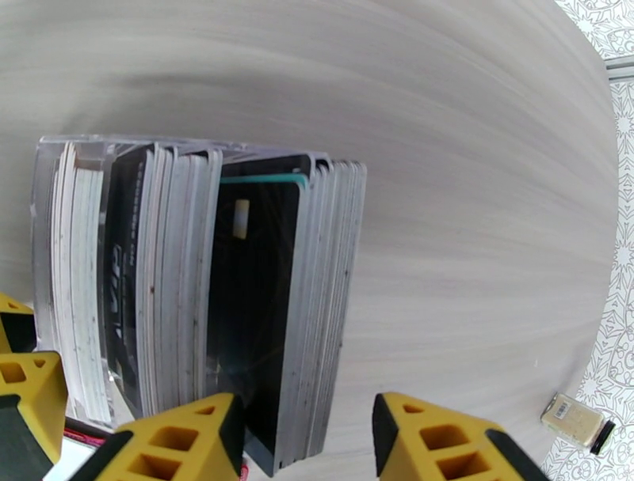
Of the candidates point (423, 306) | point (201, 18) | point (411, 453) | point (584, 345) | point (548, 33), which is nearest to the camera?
point (411, 453)

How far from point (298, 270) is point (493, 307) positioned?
189 mm

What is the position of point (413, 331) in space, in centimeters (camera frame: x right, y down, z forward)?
(5.8, 5.1, 18.6)

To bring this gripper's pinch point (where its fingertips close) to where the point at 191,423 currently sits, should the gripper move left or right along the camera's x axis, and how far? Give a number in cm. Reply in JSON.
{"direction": "left", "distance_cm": 3.3}

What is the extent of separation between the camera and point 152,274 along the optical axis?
0.075 meters

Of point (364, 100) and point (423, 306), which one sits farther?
point (423, 306)

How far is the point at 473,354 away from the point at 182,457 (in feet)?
0.687

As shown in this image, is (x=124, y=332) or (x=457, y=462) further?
(x=124, y=332)

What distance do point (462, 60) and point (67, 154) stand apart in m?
0.220

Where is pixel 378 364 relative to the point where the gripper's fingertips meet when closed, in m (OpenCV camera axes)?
(0.034, 0.020, 0.091)

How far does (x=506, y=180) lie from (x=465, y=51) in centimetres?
9.4

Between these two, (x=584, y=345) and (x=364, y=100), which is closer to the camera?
(x=364, y=100)

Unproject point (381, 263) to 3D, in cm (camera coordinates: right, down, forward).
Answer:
(3.5, 1.0, 17.3)

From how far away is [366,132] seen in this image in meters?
0.161

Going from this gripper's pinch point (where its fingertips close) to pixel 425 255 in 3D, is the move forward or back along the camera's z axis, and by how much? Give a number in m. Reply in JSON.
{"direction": "forward", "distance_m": 0.092}

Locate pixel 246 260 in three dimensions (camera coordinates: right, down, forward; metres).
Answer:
(-0.018, 0.004, 0.088)

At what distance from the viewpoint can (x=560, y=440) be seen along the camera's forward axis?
12.76 inches

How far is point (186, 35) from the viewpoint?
4.97 inches

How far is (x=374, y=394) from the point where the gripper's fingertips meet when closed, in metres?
0.107

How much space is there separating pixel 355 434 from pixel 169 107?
0.688ft

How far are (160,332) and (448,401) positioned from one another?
0.209m

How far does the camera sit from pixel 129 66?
0.393 ft

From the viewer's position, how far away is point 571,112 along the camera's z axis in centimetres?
22.9

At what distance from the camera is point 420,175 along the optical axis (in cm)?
17.4

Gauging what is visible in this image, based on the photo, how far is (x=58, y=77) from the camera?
4.21 inches

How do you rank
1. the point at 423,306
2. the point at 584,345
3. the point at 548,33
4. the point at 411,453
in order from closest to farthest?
1. the point at 411,453
2. the point at 423,306
3. the point at 548,33
4. the point at 584,345

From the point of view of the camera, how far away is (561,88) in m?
0.222
